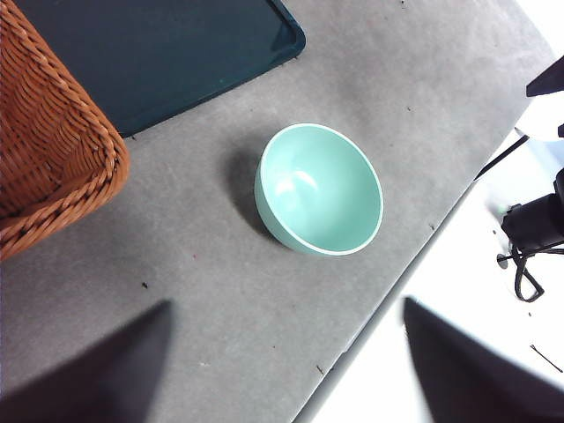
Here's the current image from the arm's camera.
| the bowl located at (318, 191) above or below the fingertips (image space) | Above. |
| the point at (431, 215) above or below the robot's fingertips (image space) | Above. |
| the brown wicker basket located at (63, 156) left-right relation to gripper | Left. |
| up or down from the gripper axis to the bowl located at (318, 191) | Down. |
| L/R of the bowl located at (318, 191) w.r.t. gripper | Right. |
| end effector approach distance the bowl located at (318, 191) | 26.9 cm. |
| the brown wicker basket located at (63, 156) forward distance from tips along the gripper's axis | 16.7 cm. |
